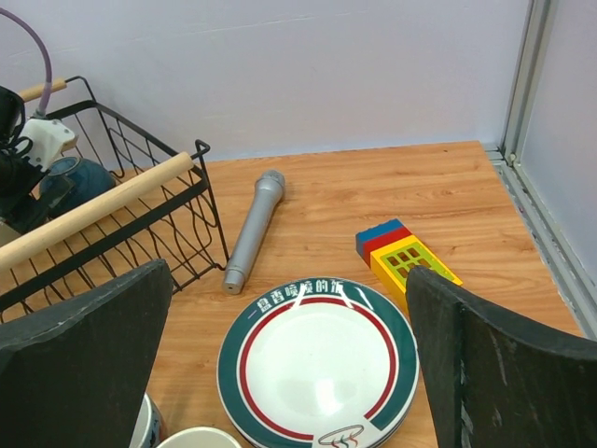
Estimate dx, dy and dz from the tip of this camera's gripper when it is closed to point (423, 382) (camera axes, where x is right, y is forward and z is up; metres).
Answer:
(0.128, 0.245, -0.140)

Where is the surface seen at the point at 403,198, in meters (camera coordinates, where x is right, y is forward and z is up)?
(0.165, 0.625, 0.040)

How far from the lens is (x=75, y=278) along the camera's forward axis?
1.903 ft

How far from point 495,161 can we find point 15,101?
28.36 inches

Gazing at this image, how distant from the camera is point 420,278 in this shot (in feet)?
0.420

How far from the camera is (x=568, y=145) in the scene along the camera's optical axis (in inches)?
21.79

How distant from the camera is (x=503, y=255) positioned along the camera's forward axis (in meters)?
0.508

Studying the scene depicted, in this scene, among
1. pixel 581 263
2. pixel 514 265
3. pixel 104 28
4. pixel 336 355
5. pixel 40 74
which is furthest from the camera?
pixel 40 74

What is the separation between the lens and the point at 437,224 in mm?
570

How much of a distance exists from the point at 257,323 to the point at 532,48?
582 mm

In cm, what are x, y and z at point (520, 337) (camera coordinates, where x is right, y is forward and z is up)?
(4.3, 7.6, -2.2)

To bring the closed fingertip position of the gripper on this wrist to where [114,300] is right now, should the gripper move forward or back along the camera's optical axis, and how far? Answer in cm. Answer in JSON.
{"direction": "back", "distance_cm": 4.3}

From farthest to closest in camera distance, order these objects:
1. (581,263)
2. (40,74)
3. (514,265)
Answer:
(40,74) > (581,263) > (514,265)

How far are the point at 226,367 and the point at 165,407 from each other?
80mm

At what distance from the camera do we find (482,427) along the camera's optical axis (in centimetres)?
8.3

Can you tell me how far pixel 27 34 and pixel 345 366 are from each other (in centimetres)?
74.4

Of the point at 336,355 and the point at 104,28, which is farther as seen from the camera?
the point at 104,28

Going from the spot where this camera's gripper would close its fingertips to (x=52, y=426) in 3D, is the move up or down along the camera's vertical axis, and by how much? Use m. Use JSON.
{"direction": "down", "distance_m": 0.024}

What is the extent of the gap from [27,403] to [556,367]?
9.0 centimetres

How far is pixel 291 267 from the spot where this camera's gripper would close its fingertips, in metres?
0.398

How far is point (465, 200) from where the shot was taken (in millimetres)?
602

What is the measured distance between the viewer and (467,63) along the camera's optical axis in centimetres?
64.9

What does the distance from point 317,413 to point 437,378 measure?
294 mm

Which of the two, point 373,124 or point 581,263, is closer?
point 581,263

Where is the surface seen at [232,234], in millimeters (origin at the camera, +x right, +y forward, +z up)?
(-100, 616, -16)

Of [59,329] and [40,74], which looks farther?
[40,74]

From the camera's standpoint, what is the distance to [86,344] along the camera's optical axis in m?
0.093
